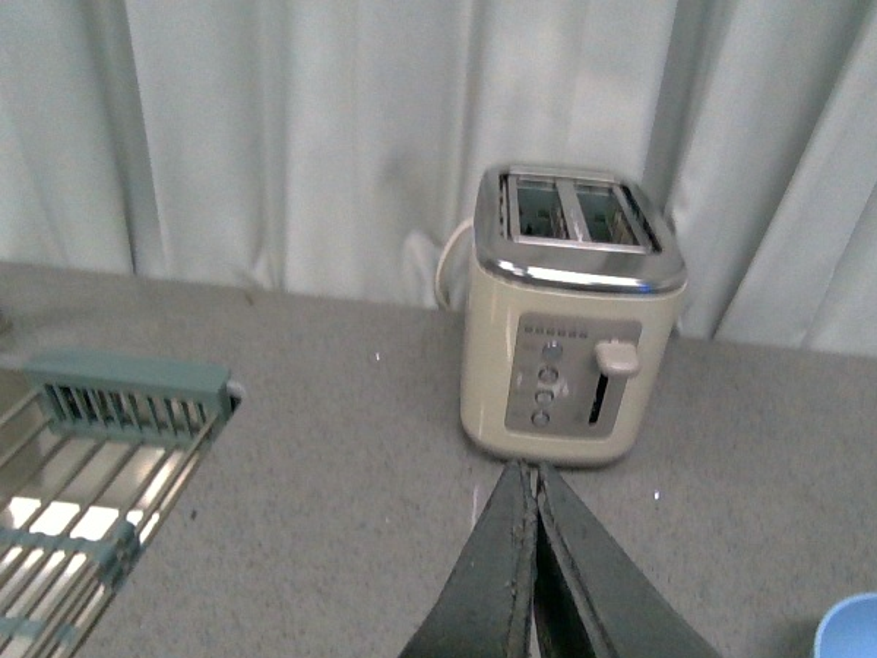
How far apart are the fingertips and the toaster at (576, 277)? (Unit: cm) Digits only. 29.7
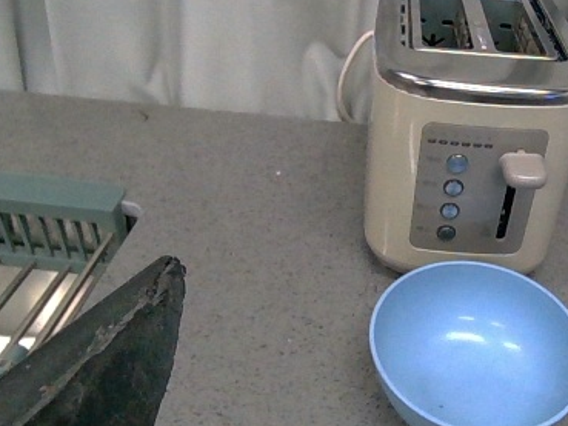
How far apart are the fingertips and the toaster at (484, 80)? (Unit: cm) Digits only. 31.0
